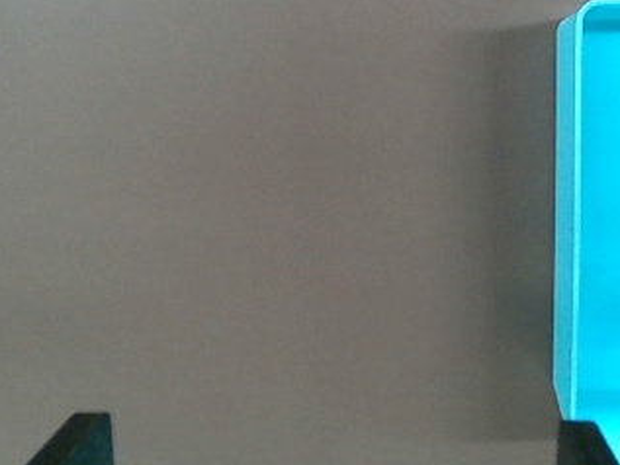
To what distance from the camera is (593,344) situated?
601mm

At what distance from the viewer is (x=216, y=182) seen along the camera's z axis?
599 millimetres

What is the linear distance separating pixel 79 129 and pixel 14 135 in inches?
2.01

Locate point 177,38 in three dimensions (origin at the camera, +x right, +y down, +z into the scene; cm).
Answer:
(-9.9, -14.7, 57.3)

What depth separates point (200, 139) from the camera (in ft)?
1.940

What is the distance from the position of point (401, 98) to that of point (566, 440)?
0.449 m

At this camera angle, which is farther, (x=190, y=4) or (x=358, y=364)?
(x=358, y=364)

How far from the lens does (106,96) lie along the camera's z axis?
0.590 m

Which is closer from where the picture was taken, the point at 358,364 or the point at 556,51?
the point at 556,51

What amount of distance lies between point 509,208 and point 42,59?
0.376 meters

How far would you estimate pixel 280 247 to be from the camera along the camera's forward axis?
0.607m

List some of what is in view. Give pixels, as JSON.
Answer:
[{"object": "bin", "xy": [583, 272]}]

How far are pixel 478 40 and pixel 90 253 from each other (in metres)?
0.346

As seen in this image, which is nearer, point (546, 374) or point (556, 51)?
point (556, 51)

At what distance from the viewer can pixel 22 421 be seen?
66.9 cm

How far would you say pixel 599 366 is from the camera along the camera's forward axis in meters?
0.605

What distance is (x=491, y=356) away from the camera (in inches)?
24.11

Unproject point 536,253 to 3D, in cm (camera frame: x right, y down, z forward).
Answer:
(17.9, 1.6, 58.6)
